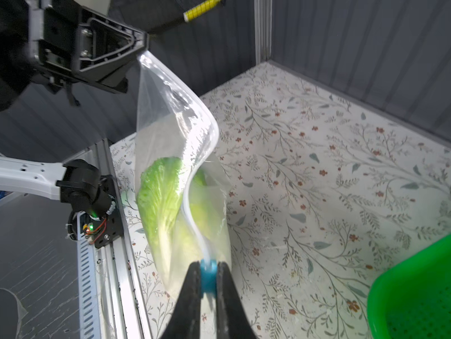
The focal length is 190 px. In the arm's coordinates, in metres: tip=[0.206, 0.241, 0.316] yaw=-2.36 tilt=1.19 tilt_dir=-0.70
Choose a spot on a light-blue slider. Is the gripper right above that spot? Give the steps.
Light-blue slider: at (208, 277)
Where the gripper would land: (243, 321)
Offset right in the picture ≈ 0.003 m
Offset up in the picture ≈ -0.003 m
Picture right, in the arm's axes = (cos(yaw), sin(yaw)) = (cos(-2.36), sin(-2.36)) = (-0.710, -0.704)
Picture up, in the arm's axes = (-sin(yaw), cos(yaw)) = (0.704, -0.710)
Move = offset right × picture right + offset up × picture up = 0.003 × (-0.710, -0.704) + (-0.003) × (0.704, -0.710) = (-0.004, 0.000) m
Goal = tip + move = (0.206, 0.241) + (-0.004, 0.000) = (0.202, 0.241) m
Length of the move = √((-0.004)² + 0.000²) = 0.004 m
Lined up (within 0.02 m)? 0.004 < 0.02, so yes
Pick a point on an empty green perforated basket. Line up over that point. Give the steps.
Empty green perforated basket: at (431, 287)
Where the gripper would land: (243, 321)
Offset right in the picture ≈ 0.288 m
Offset up in the picture ≈ 0.032 m
Picture right, in the arm's axes = (cos(yaw), sin(yaw)) = (cos(-2.36), sin(-2.36)) = (-0.710, -0.704)
Picture up, in the arm's axes = (-sin(yaw), cos(yaw)) = (0.704, -0.710)
Move = offset right × picture right + offset up × picture up = 0.288 × (-0.710, -0.704) + 0.032 × (0.704, -0.710) = (-0.182, -0.225) m
Goal = tip + move = (0.206, 0.241) + (-0.182, -0.225) = (0.024, 0.016) m
Length of the move = √((-0.182)² + (-0.225)²) = 0.289 m
Lined up already (within 0.02 m)? 0.289 ≥ 0.02, so no
